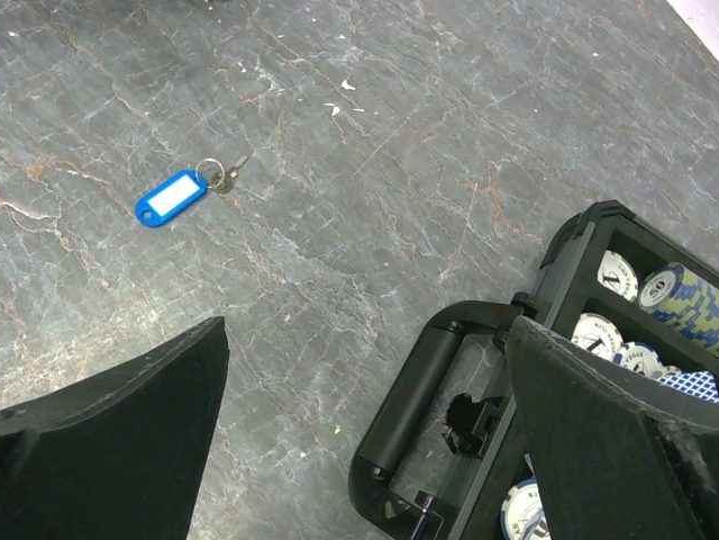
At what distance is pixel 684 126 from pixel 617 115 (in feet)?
0.218

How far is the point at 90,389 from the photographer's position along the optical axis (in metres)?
0.090

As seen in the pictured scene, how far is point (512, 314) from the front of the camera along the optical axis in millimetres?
272

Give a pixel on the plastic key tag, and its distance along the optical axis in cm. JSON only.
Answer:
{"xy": [171, 198], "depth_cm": 30.7}

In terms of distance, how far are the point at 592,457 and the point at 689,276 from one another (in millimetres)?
238

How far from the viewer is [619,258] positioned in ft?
1.008

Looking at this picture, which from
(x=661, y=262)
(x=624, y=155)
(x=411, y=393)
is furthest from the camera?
(x=624, y=155)

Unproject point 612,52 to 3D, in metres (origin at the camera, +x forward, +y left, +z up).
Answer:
(0.428, -0.228, 0.195)

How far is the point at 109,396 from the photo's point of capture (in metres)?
0.086

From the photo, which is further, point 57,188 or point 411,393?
point 57,188

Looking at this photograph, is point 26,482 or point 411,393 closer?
point 26,482

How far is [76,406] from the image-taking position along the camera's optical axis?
3.19 inches

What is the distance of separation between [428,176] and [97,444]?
0.993 ft

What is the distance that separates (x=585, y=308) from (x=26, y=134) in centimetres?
36.2

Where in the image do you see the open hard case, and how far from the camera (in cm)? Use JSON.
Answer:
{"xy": [426, 393], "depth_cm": 27.4}

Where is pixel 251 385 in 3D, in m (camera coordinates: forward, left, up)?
(0.283, 0.063, -0.067)

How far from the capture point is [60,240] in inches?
11.48

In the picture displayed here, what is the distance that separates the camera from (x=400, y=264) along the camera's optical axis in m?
0.324

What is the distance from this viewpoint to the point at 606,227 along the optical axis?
0.293 meters
